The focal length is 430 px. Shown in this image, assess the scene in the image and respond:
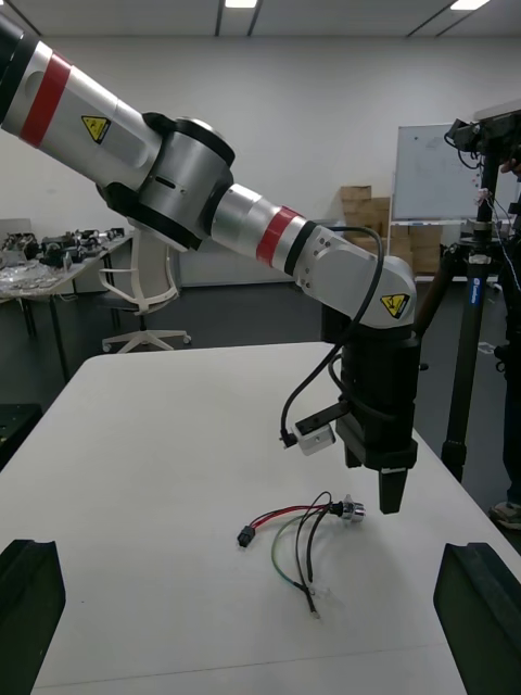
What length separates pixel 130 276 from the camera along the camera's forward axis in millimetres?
2946

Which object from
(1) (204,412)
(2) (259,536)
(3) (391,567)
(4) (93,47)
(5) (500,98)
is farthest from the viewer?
(5) (500,98)

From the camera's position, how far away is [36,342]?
11.490ft

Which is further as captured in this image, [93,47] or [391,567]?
[93,47]

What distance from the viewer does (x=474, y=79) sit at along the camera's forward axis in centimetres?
483.6

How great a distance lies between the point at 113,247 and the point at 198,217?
11.363 ft

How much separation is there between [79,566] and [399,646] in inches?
14.45

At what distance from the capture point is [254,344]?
3425mm

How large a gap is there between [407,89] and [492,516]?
491.5 centimetres

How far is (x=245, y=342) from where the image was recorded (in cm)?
346.6

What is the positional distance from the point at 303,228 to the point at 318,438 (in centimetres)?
23.0

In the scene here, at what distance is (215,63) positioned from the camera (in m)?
4.563

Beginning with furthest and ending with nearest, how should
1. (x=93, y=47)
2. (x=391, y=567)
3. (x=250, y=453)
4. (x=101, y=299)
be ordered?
1. (x=93, y=47)
2. (x=101, y=299)
3. (x=250, y=453)
4. (x=391, y=567)

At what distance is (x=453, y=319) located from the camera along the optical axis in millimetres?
3977

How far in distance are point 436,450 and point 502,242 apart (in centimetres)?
137.7

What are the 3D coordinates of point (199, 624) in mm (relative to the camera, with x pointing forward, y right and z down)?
(434, -57, 284)

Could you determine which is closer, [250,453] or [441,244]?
[250,453]

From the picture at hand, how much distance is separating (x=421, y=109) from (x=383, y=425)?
5559mm

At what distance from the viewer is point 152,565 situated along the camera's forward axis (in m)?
0.509

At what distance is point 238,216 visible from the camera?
17.55 inches

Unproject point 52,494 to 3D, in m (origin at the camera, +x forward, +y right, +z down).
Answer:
(0.642, -0.306, 0.222)

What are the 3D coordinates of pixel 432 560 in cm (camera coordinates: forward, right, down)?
(50.0, 21.1, 25.1)
